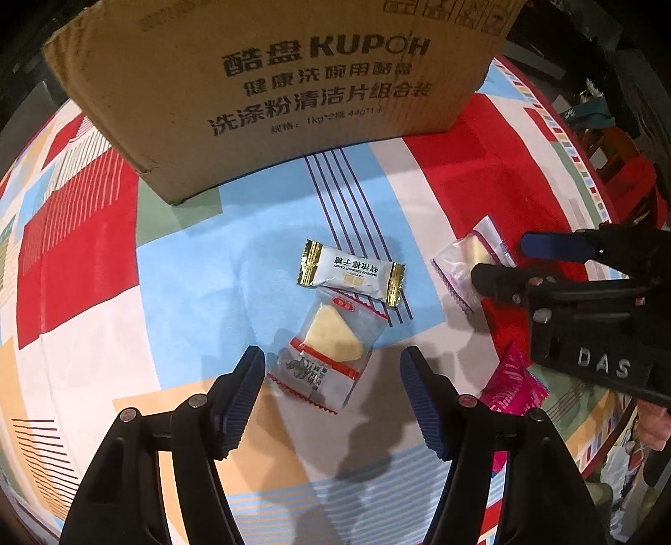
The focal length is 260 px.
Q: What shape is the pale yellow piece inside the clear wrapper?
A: It is roughly triangular, like a small wedge.
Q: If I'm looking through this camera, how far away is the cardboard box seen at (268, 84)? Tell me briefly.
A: Close to 9.2 cm.
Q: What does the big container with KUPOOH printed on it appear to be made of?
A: It looks like it is made of brown cardboard.
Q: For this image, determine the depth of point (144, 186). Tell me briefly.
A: Approximately 15.7 cm.
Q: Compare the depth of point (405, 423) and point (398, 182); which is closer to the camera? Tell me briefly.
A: Point (405, 423), I think.
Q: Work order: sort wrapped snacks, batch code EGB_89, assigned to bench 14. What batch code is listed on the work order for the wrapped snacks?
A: The batch code is EGB_89.
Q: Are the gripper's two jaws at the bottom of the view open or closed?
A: Open
